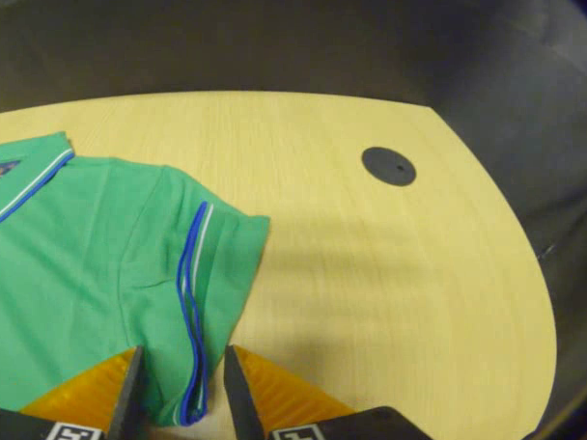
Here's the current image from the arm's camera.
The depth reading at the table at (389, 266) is 203 mm.
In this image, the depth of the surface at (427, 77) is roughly 345 mm.
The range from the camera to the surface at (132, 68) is 278 mm.
